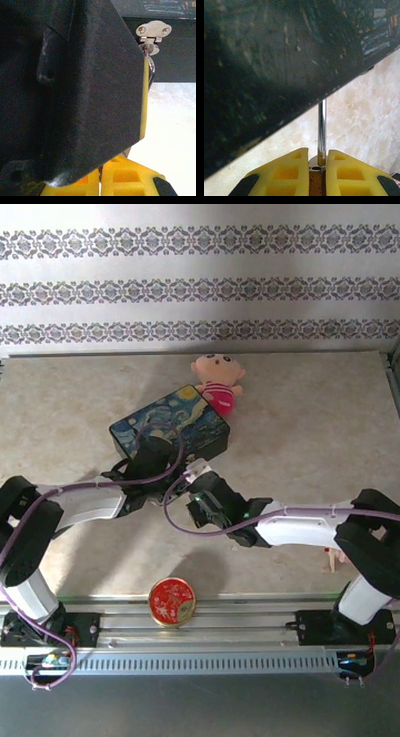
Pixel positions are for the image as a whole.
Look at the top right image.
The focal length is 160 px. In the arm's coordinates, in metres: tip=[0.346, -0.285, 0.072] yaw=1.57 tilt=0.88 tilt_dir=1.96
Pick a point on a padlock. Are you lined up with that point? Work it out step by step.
Padlock: pixel (321, 122)
Spot straight below the gripper: (317, 158)
Offset right in the image ≈ -0.001 m
Offset up in the image ≈ 0.023 m
Image right, in the arm's axes = (cos(yaw), sin(yaw)) = (cos(1.57), sin(1.57)) = (0.001, 1.000)
Image up, in the arm's axes = (-sin(yaw), cos(yaw)) = (-1.000, 0.001)
Move = offset right × image right + offset up × image up = -0.001 × (0.001, 1.000) + 0.023 × (-1.000, 0.001) = (-0.023, -0.001) m
New position = tip + move = (0.346, -0.285) + (-0.023, -0.001) = (0.323, -0.286) m
Distance to move = √((-0.023)² + (-0.001)²) = 0.023 m
Lined up (within 0.02 m)? 0.023 ≥ 0.02, so no
